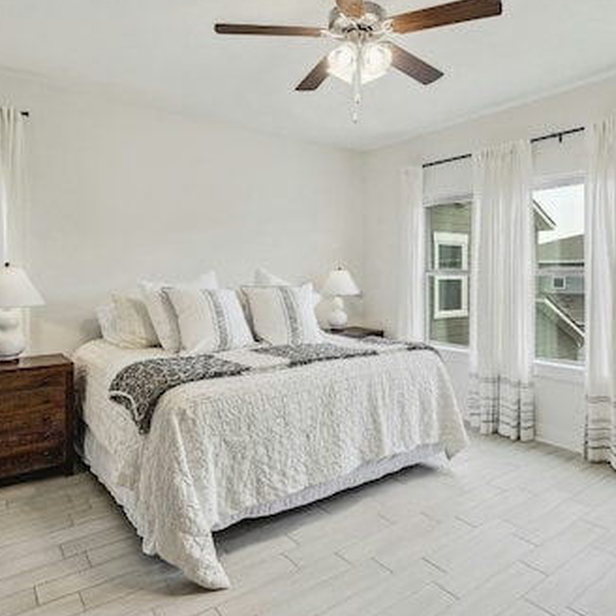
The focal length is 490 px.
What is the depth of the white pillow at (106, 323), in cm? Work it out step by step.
Edge pixels: (105, 303), (108, 342)
Real size: about 27.7 cm
Size in the image = sqrt((108 - 105)^2 + (342 - 303)^2) = 39 px
Distance = focal length * real size / size in the image = 490 * 27.7 / 39 = 348.0 cm
